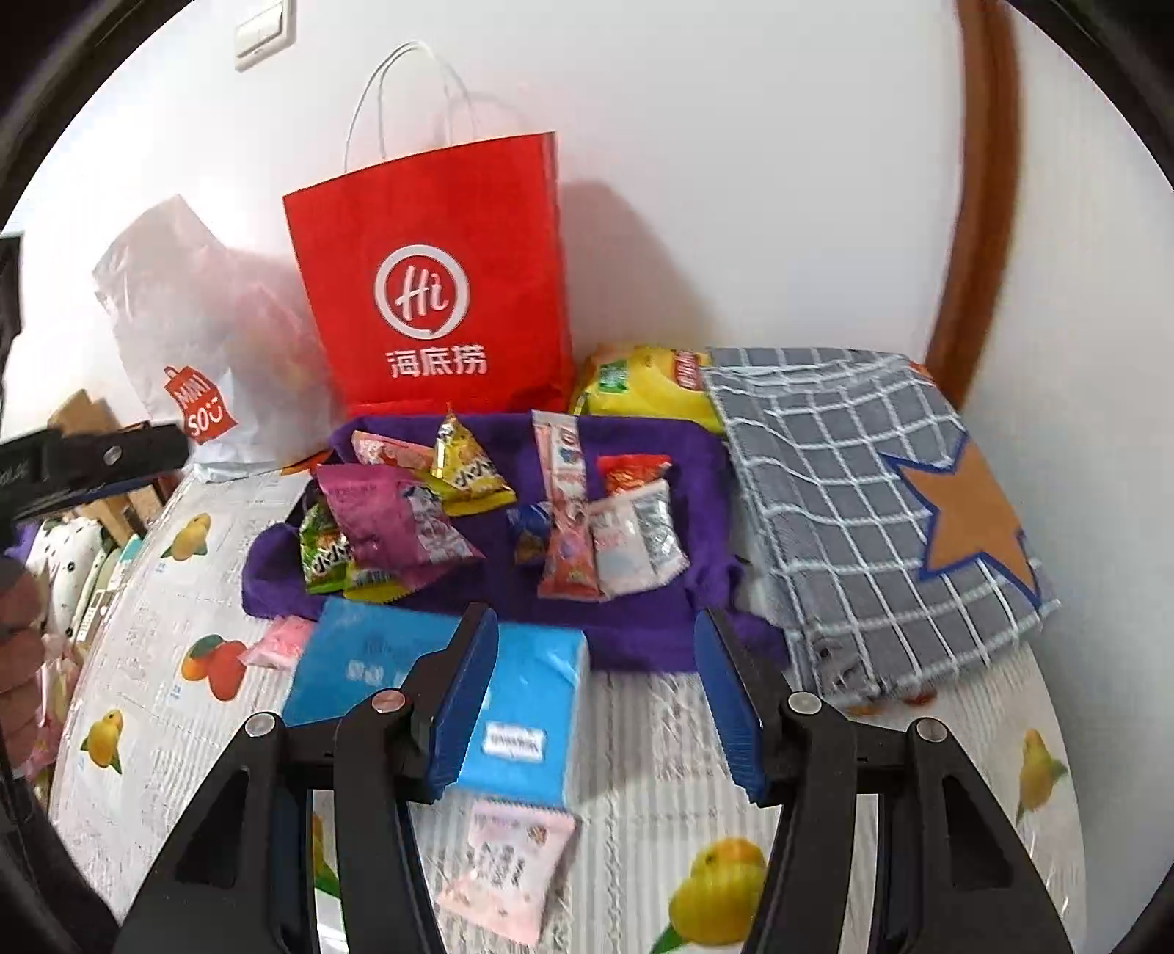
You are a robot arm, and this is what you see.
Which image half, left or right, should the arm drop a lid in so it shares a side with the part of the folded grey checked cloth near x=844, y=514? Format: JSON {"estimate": "right"}
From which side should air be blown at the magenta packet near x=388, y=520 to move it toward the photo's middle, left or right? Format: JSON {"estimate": "left"}
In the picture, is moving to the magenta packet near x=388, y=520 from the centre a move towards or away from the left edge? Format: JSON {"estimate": "towards"}
